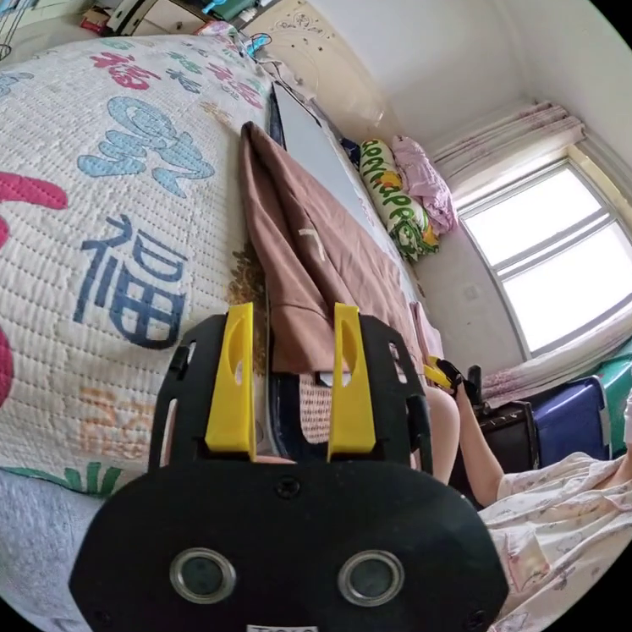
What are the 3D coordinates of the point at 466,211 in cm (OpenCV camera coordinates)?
(205.7, -134.6, 267.3)

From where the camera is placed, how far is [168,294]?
0.205 metres

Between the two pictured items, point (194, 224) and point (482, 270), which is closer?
point (194, 224)

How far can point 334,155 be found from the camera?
4.565 ft

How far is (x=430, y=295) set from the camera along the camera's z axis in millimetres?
2474

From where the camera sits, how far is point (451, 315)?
2.281 m

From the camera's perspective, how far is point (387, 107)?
229.4cm

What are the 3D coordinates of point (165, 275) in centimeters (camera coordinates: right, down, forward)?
(-15.2, -4.0, 20.8)

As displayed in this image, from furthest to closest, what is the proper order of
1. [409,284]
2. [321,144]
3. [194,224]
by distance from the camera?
[409,284] > [321,144] > [194,224]

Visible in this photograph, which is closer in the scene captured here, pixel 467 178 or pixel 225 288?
pixel 225 288

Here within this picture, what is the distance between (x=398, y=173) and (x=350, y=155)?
642mm

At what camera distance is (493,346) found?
6.367 feet

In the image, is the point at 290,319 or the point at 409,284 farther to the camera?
the point at 409,284

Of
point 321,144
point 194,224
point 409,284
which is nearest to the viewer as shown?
point 194,224

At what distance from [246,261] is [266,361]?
0.484ft

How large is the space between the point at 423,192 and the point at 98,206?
2435mm

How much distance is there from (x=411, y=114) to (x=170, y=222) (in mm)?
3695

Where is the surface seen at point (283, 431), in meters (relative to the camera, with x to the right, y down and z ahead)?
(-0.038, 0.147, 0.283)

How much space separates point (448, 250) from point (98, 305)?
9.594 feet

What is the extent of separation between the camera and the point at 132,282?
0.174 meters

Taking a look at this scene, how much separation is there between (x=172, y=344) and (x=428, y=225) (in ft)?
8.493

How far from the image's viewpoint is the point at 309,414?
322 mm

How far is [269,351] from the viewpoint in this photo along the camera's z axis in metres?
0.292
